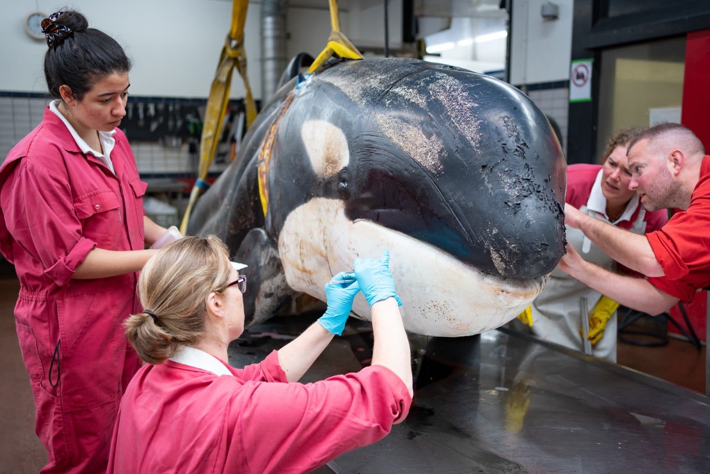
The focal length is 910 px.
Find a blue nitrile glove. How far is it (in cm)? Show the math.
Position in the image: (339, 302)
Edge pixels: (331, 332), (346, 272)
Size in the image = √((346 - 331)² + (332 - 272)²) = 62 px
Actual size ≈ 18.4 cm
Depth = focal length · actual size / size in the image = 910 · 18.4 / 62 = 270.1 cm
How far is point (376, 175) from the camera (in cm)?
275.9
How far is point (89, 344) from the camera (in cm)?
310.3
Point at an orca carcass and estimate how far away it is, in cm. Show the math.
Position in the image: (395, 192)
Edge pixels: (213, 186), (562, 200)
Size in the image = √((562 - 213)² + (200 - 186)²) = 349 px
Actual size ≈ 105.6 cm
Depth = focal length · actual size / size in the image = 910 · 105.6 / 349 = 275.3 cm
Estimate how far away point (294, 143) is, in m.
3.146
